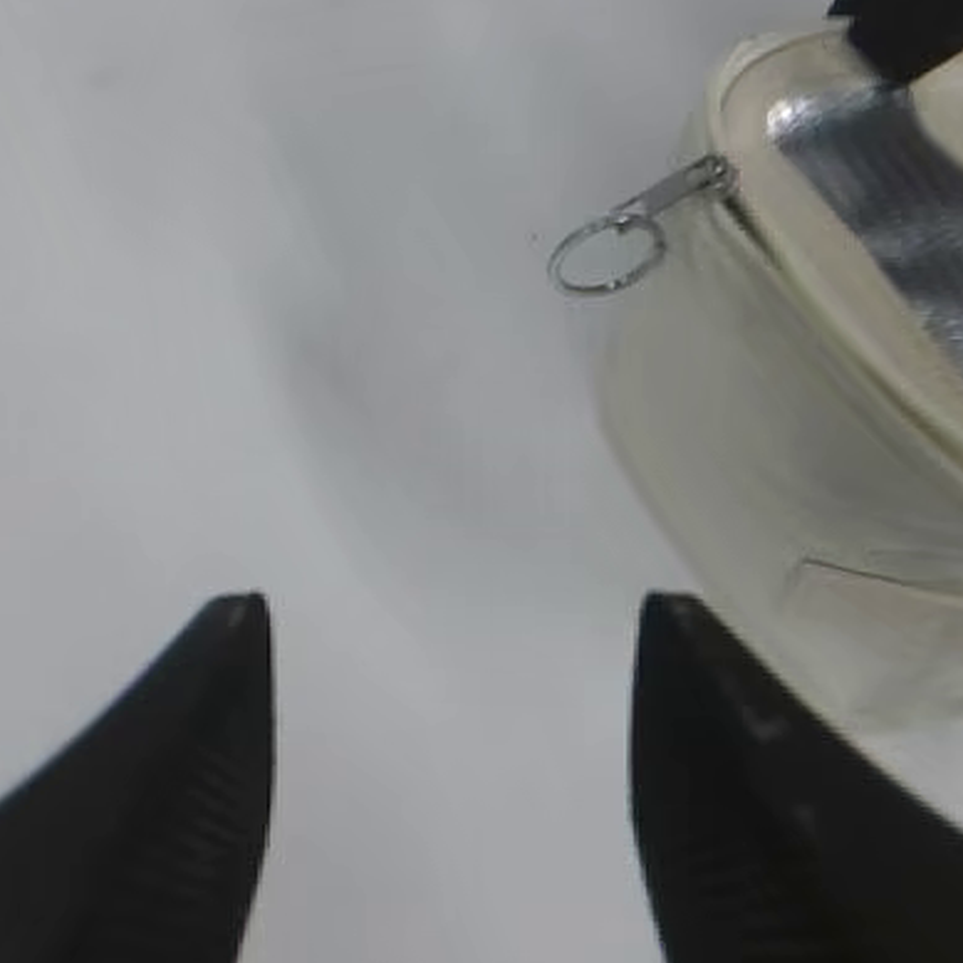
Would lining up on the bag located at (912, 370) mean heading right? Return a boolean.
true
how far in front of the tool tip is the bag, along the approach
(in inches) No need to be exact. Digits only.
5
